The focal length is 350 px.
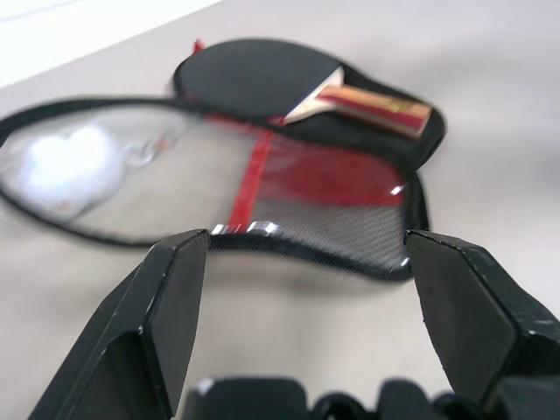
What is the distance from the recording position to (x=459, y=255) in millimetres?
75

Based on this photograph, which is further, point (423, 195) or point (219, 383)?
point (423, 195)

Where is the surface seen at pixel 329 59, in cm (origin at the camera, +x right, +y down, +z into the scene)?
(5.0, -15.3, 34.1)

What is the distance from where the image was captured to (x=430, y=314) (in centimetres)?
8.7

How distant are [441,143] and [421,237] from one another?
20.8 cm

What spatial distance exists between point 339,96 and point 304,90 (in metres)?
0.033

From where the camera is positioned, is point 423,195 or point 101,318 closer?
point 101,318

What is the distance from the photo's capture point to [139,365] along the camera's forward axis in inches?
2.39

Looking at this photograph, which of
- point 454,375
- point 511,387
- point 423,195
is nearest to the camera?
point 511,387

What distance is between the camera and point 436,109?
0.292 metres

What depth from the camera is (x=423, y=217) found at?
0.662 feet

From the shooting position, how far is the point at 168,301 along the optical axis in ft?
0.220

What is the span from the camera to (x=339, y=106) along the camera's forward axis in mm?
281

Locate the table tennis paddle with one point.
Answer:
(263, 79)

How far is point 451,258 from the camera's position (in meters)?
0.078

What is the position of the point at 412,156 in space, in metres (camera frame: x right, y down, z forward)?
(0.098, -0.042, 0.253)

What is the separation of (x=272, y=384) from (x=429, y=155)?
24.2 cm

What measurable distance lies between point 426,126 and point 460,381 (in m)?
0.243
